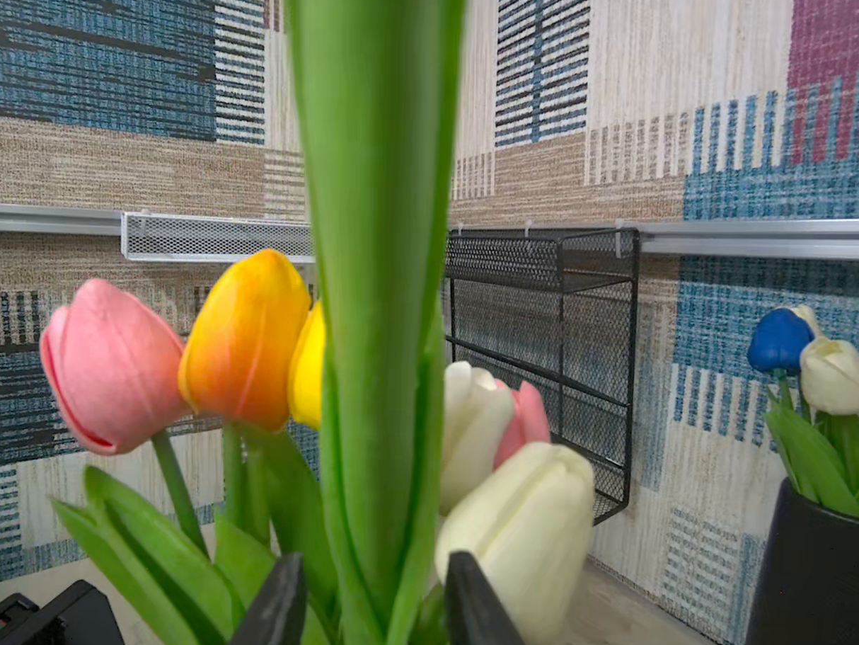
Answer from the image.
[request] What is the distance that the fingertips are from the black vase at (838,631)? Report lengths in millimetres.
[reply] ~381 millimetres.
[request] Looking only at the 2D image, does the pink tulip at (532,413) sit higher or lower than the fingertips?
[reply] Higher.
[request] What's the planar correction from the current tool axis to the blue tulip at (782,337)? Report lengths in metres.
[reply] 0.271 metres to the right, 0.068 metres down.
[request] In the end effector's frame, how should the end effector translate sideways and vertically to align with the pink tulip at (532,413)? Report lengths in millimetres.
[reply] 59 millimetres to the right, 21 millimetres down.
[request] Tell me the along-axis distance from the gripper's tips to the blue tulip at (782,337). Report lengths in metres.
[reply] ~0.210 metres.
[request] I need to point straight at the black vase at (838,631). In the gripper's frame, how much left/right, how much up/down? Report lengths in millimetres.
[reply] 292 millimetres to the right, 214 millimetres down.
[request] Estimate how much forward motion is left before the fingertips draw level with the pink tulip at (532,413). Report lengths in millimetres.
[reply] ~78 millimetres.
